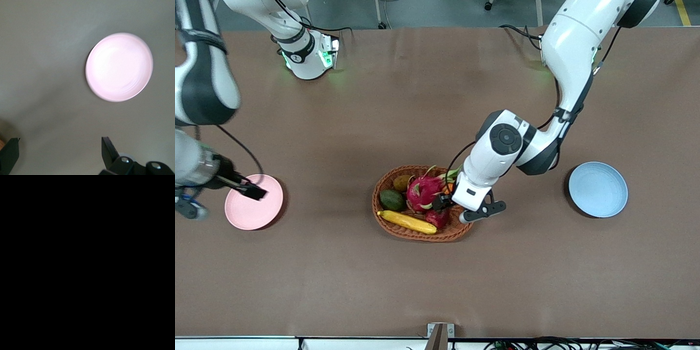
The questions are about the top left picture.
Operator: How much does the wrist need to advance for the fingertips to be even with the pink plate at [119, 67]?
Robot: roughly 27.8 cm
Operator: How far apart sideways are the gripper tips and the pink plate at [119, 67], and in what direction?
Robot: right 16.6 cm
